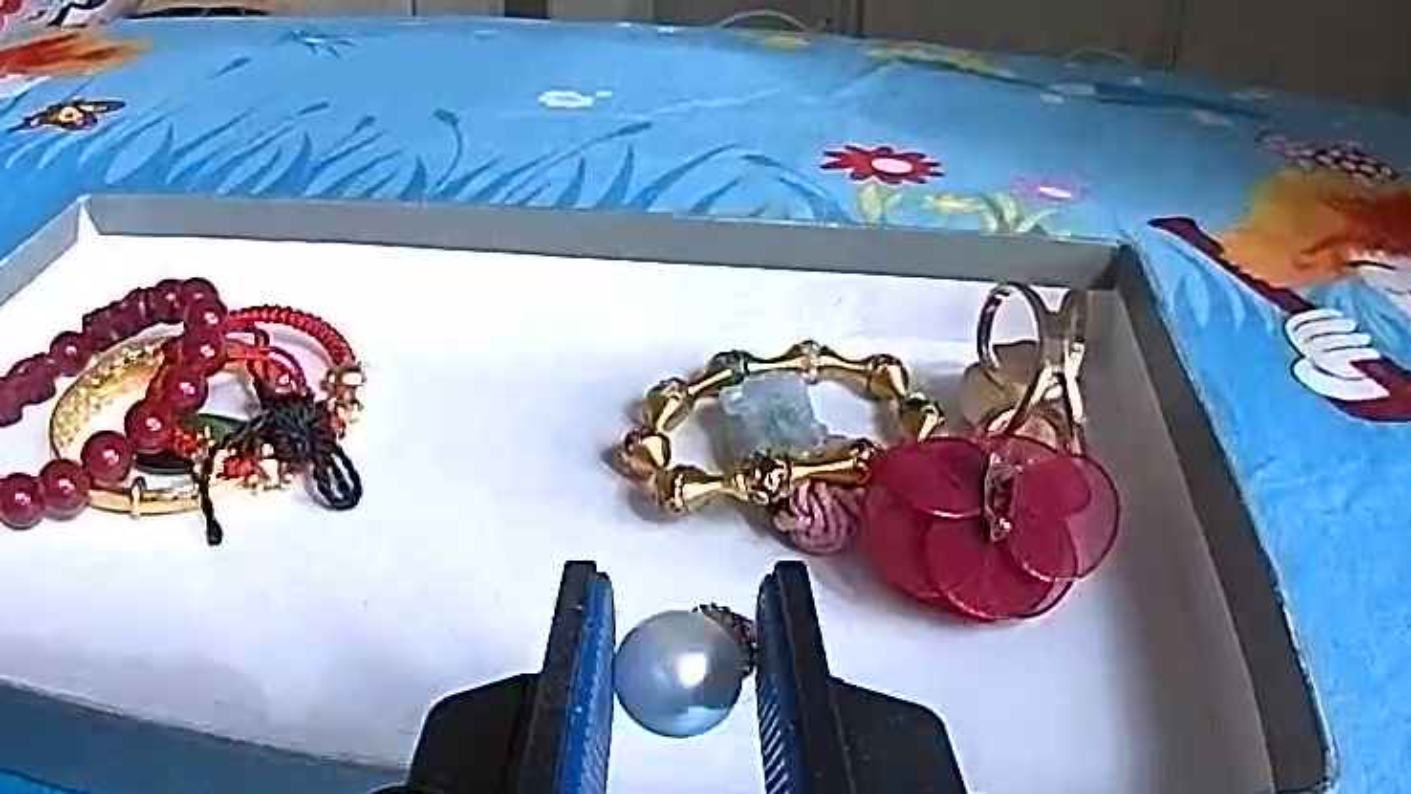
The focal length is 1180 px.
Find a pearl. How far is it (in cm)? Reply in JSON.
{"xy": [677, 670], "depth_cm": 11.8}
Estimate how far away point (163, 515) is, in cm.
24.1
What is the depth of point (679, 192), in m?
0.392
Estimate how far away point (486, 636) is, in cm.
21.7
